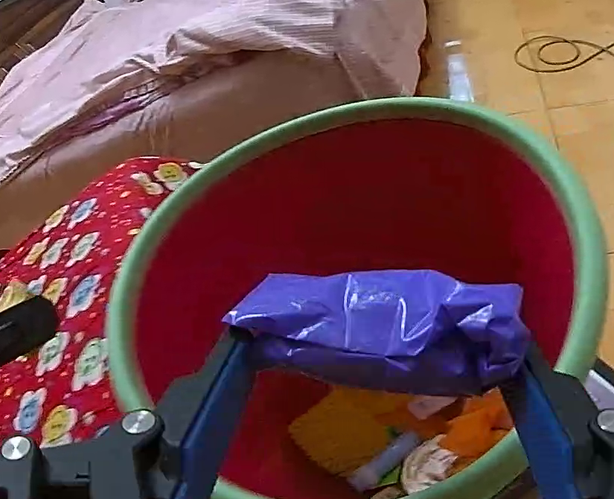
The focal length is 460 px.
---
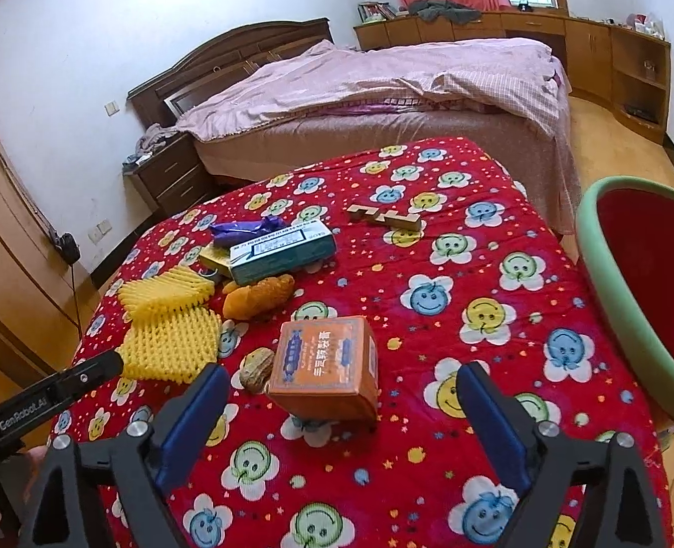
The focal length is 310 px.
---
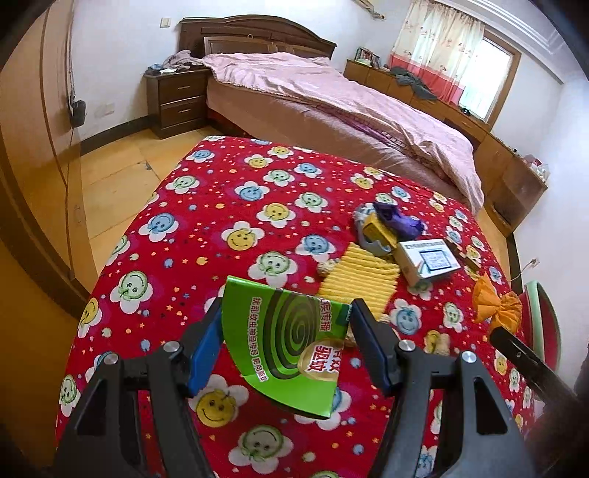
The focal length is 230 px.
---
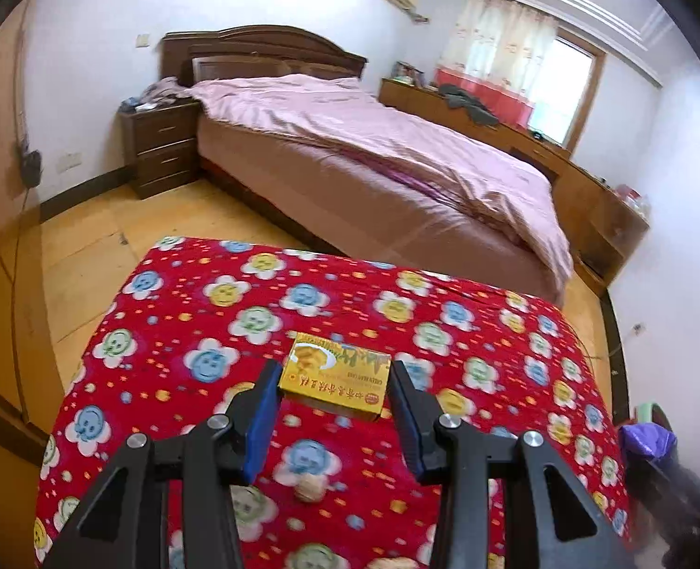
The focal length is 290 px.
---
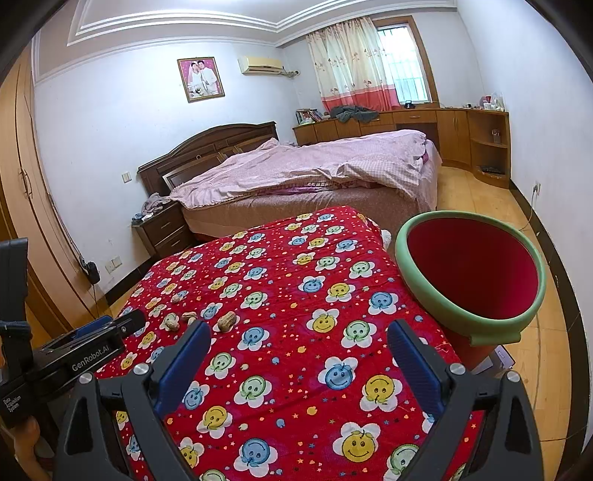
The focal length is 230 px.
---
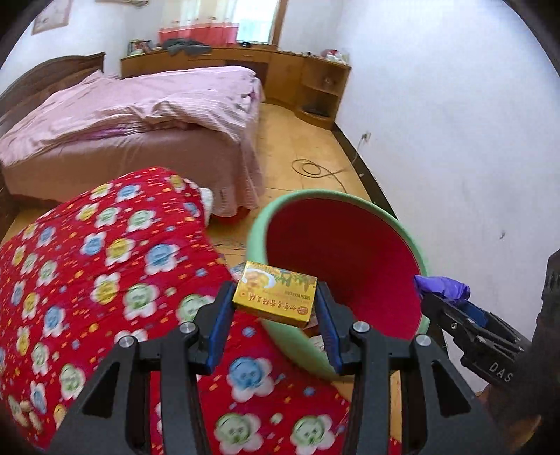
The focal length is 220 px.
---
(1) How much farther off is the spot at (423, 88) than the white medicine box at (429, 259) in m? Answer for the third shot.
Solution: About 1.927 meters.
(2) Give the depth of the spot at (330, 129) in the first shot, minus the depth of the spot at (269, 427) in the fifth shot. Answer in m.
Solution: 0.139 meters.
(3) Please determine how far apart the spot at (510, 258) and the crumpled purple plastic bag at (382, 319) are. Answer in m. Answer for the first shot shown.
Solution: About 0.200 meters.
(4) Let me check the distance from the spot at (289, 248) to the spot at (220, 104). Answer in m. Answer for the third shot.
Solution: About 1.571 meters.
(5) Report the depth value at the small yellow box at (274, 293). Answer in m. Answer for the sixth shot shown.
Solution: About 0.108 meters.
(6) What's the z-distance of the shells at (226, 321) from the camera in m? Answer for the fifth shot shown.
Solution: About 0.283 meters.
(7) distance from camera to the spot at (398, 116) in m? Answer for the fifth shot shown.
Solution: About 2.587 meters.
